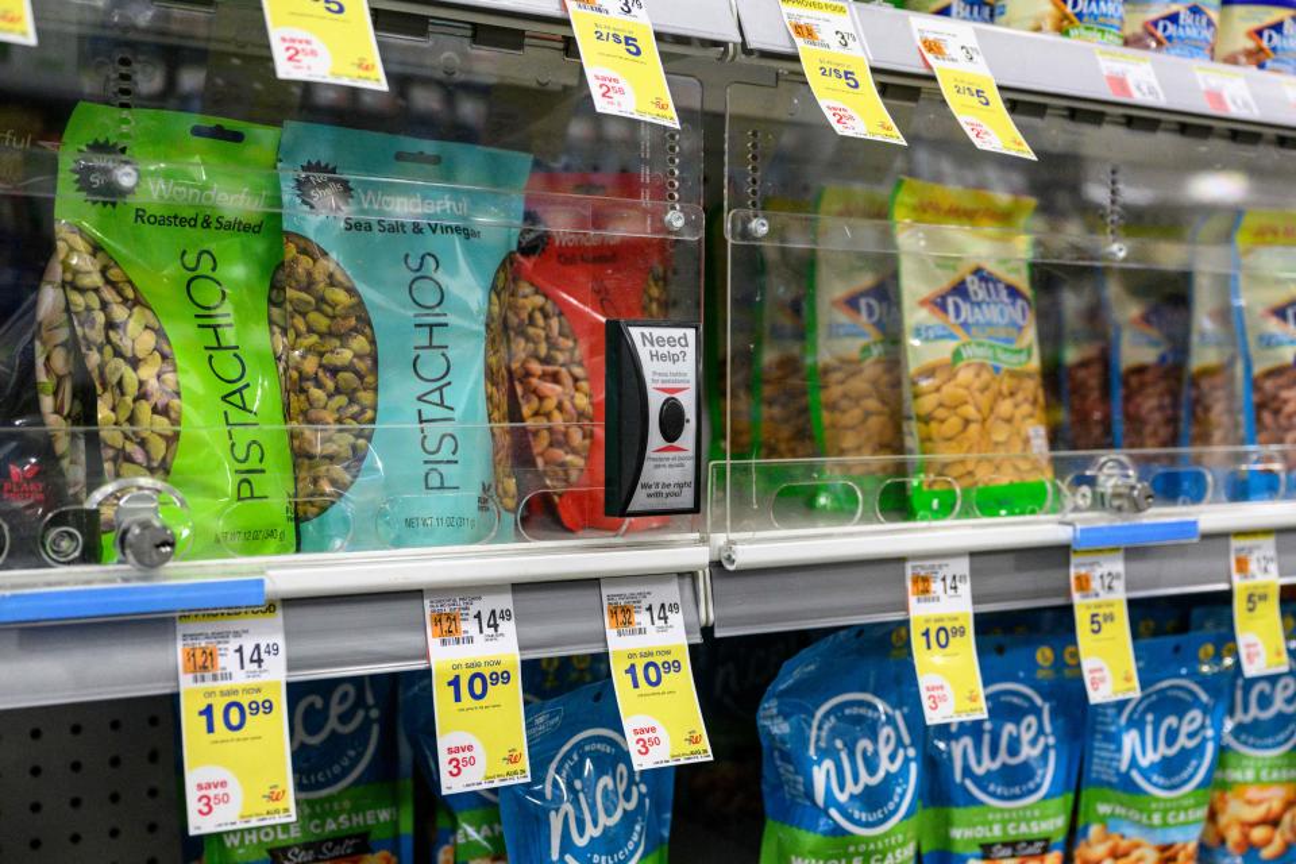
Order the spot at pixel 1262,182 and the wonderful pistachios package located at 170,321 by distance to the camera: which is closest? Tell me briefly.
Answer: It's the wonderful pistachios package located at 170,321.
Please report the distance between the lens and the need help? button device. (Unit: centimeters) No need to be exact. Tell me briefly.
Answer: I'd estimate 103 centimeters.
How far does the yellow sale tag located at 235,720 lie from the point of view of this shot? (Unit: centimeters) No need to be exact. Tell me briefly.
Answer: 94 centimeters.
